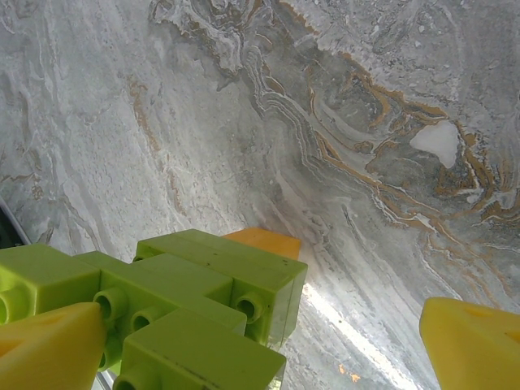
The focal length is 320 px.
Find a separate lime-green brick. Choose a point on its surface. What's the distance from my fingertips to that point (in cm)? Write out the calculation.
Where the fingertips would meet: pixel (264, 315), depth ~ 9.3 cm
Separate lime-green brick: pixel (184, 351), depth ~ 6.8 cm
Ahead = object depth - fingertip depth = 6.8 - 9.3 = -2.5 cm
Right of the fingertips ~ -1.7 cm
Down from the fingertips ~ -0.2 cm
Total distance = sqrt(ahead**2 + right**2 + down**2) = sqrt((-2.5)**2 + (-1.7)**2 + (-0.2)**2) = 3.0 cm
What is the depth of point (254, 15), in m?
0.193
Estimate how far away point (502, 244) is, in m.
0.134
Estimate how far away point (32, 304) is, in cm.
8.4
